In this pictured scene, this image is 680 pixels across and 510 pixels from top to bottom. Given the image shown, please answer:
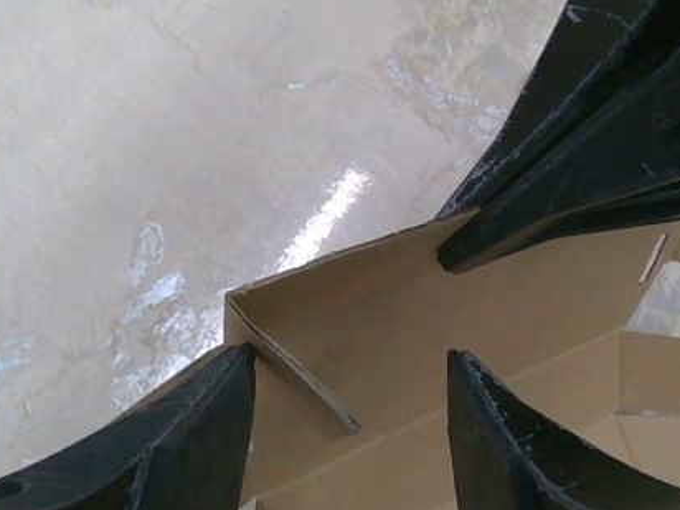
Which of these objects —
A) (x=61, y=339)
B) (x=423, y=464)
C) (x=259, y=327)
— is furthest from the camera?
(x=61, y=339)

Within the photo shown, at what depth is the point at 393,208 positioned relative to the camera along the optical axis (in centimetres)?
33.7

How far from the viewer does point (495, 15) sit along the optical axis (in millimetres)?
383

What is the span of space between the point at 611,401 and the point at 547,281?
12.8cm

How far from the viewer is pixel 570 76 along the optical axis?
0.12 meters

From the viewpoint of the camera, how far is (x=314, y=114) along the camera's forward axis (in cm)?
34.6

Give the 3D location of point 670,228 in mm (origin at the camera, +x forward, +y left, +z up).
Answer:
(238, -127, 10)

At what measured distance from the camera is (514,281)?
0.664 feet

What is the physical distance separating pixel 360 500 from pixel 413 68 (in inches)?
9.13

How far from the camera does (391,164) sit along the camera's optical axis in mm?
345

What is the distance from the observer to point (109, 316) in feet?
0.99

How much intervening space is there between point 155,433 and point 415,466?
196mm

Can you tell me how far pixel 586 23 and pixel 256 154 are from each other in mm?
240

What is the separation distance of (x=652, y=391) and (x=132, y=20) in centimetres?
32.8

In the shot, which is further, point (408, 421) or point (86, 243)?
point (86, 243)

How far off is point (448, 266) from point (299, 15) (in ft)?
0.80

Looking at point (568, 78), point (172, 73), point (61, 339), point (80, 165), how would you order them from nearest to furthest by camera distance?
point (568, 78)
point (61, 339)
point (80, 165)
point (172, 73)

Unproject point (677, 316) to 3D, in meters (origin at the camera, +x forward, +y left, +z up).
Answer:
(0.344, -0.188, -0.034)

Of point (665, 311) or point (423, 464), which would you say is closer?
point (423, 464)

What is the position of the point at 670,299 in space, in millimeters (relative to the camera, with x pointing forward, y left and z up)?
(347, -185, -25)

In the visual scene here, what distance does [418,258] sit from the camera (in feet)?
0.53

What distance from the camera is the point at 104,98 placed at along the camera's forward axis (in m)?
0.33

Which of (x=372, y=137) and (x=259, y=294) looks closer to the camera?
(x=259, y=294)
